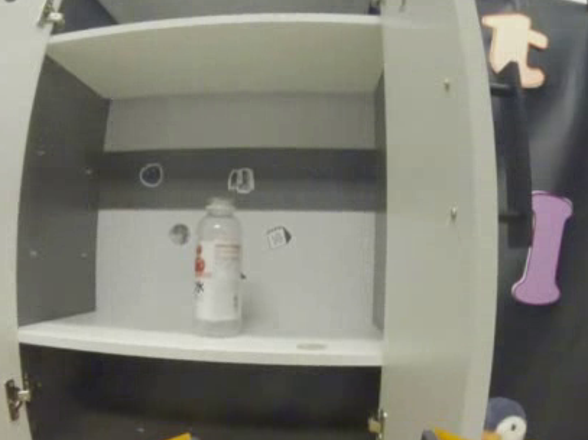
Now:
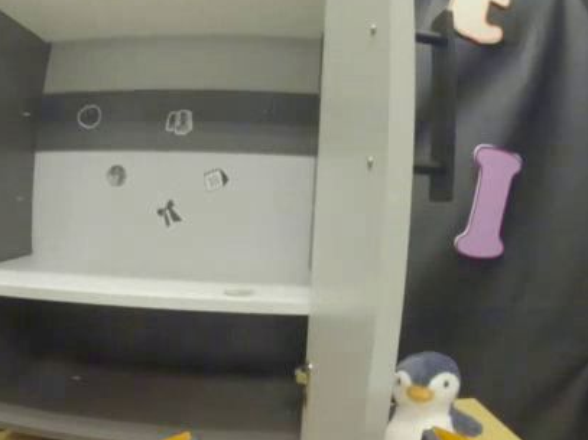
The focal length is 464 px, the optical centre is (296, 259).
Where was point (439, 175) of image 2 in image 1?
[516, 222]
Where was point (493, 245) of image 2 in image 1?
[549, 292]
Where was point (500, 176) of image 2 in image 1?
[553, 222]
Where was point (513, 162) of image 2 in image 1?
[564, 207]
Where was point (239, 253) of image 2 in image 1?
[305, 307]
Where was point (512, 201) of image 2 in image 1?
[565, 246]
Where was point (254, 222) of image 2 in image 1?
[320, 277]
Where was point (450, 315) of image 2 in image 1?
[512, 363]
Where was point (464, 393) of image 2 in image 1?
[530, 436]
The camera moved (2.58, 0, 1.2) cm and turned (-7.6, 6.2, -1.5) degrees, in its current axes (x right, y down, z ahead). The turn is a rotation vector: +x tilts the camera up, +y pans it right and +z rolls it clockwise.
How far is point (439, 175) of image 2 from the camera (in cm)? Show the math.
Match in image 1: (516, 222)
Lens distortion: too large to triangulate
Estimated depth ≈ 28.1 cm
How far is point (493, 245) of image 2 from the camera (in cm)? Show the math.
Match in image 1: (549, 292)
Lens distortion: too large to triangulate
Estimated depth ≈ 102.7 cm
